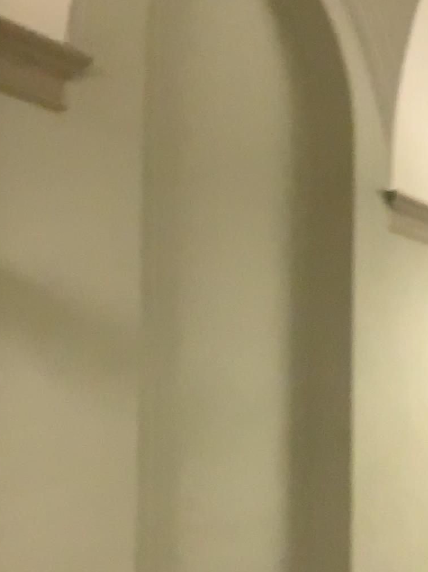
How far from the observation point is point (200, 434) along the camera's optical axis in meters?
4.81

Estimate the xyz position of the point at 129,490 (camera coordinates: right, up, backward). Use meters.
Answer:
(-0.38, -0.91, -4.04)

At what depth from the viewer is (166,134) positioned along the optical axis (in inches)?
191

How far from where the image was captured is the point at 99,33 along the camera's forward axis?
411 cm

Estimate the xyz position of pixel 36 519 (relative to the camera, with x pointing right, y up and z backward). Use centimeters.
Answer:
(-71, -93, -362)

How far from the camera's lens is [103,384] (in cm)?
398

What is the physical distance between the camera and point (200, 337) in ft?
16.0

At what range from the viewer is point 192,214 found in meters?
4.89

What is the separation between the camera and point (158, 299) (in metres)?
4.71

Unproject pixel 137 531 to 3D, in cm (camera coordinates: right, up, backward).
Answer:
(-37, -119, -440)

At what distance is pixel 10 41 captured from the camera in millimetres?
3708

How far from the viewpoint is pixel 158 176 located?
479cm
